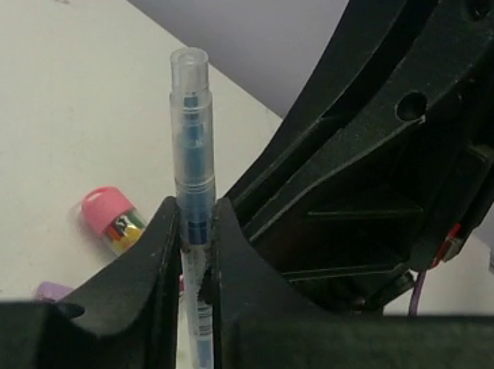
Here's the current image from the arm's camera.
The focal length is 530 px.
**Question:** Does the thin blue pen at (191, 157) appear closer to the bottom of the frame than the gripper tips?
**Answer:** no

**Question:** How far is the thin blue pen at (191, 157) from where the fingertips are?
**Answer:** 3.1 centimetres

